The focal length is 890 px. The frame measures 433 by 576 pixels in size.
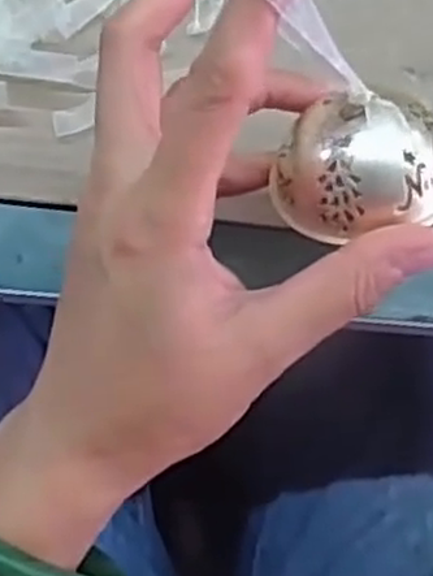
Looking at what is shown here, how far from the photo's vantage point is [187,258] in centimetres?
24.4

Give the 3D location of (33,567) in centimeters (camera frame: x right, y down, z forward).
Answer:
(-5.4, 8.1, 27.0)

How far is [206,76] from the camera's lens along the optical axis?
0.753ft

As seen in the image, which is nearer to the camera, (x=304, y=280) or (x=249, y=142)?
(x=304, y=280)

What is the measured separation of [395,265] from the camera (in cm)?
26.5

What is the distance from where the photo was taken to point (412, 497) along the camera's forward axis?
505 millimetres

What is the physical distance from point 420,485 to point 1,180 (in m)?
0.287

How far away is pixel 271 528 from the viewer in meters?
0.554

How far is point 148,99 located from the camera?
261mm

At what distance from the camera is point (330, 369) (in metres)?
0.972

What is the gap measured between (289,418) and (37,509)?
71.9 cm

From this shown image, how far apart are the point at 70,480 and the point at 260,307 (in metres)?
0.074

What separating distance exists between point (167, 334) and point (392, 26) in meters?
0.200

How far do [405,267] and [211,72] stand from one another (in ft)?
0.273

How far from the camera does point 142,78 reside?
0.858 feet

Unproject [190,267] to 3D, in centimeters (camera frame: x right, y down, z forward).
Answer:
(-0.7, -0.6, 24.5)

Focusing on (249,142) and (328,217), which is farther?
(249,142)

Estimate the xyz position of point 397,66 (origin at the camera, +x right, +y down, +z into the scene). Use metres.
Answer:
(0.076, -0.092, 0.372)

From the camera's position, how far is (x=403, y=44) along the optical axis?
0.376m

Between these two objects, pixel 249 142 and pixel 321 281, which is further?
pixel 249 142

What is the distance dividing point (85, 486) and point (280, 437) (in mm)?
718
